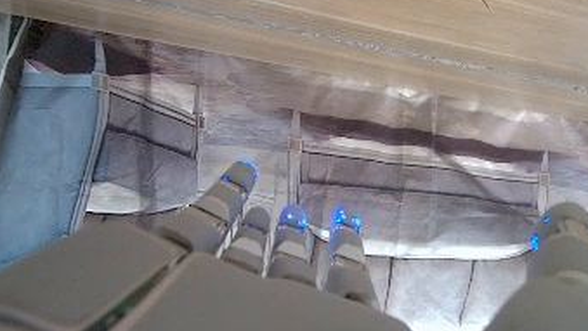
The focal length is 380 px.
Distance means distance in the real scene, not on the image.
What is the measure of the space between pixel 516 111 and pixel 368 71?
388 millimetres

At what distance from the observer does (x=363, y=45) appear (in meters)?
0.48

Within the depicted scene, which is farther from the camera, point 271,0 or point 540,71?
point 540,71

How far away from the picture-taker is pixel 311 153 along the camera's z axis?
71.1cm

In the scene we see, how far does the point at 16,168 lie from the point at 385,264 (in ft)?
2.07

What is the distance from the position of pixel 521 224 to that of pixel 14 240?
94.9 cm

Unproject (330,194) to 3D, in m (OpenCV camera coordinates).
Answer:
(0.072, 0.052, 0.708)

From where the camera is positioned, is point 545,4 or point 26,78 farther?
point 26,78

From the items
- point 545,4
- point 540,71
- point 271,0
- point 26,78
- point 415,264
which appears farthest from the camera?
point 415,264

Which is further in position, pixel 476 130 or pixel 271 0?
pixel 476 130

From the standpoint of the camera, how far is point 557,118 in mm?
818

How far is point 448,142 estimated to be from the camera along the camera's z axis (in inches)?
30.01

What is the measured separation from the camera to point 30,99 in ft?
2.17

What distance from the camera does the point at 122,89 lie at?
28.59 inches

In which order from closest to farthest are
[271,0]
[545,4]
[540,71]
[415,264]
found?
1. [545,4]
2. [271,0]
3. [540,71]
4. [415,264]

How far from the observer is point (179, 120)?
728mm

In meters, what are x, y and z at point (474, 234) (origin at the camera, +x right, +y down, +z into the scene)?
(0.373, 0.132, 0.747)

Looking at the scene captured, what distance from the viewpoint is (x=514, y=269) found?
77.1cm

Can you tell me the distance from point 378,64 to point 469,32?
0.22 m

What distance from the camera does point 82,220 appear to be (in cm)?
73.7

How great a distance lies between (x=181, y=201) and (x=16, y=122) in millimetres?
265

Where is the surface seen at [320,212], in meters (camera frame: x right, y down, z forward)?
(0.053, 0.082, 0.713)

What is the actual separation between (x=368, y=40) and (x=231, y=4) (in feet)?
0.52
